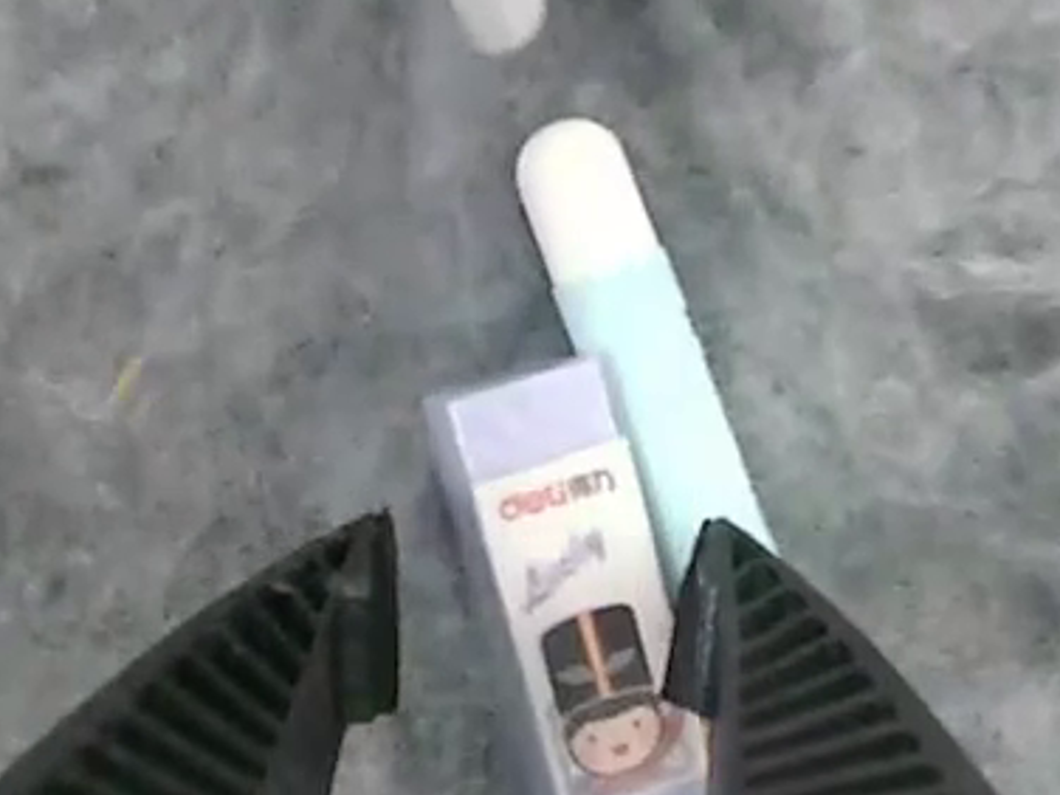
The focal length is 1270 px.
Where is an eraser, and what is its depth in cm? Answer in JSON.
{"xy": [579, 709], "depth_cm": 12.7}
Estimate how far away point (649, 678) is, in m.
0.128
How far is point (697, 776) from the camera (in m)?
0.130
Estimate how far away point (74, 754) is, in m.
0.094
